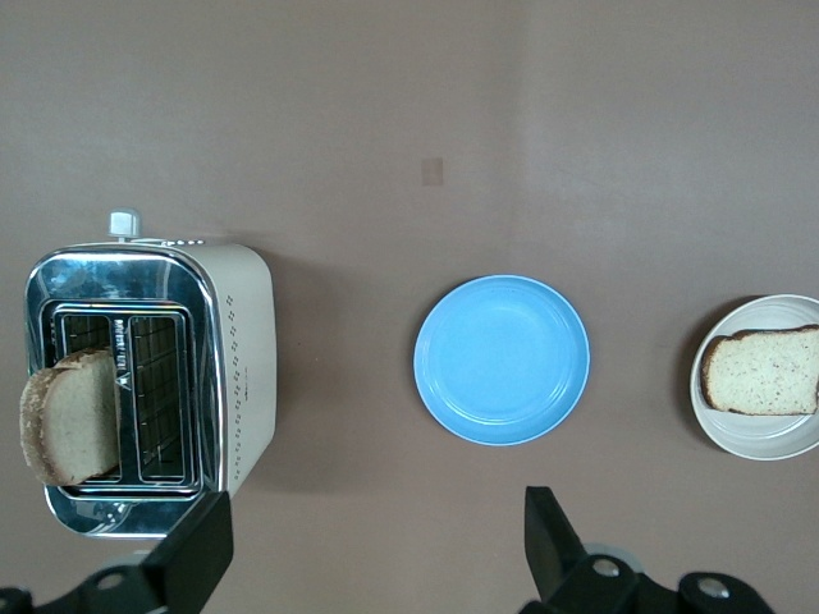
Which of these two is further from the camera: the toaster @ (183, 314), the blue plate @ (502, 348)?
the blue plate
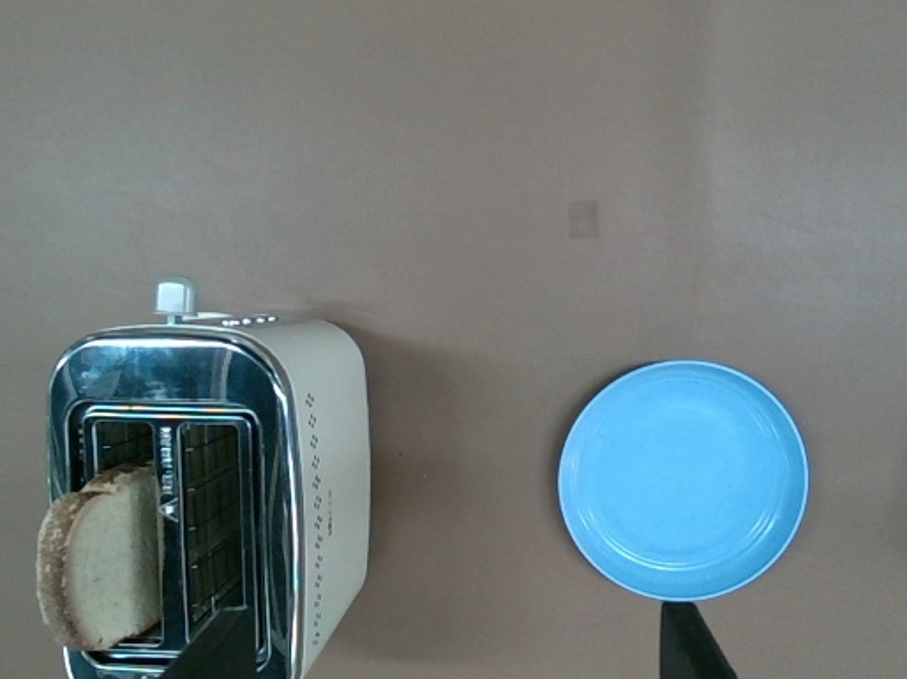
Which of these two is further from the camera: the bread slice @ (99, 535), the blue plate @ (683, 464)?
the blue plate
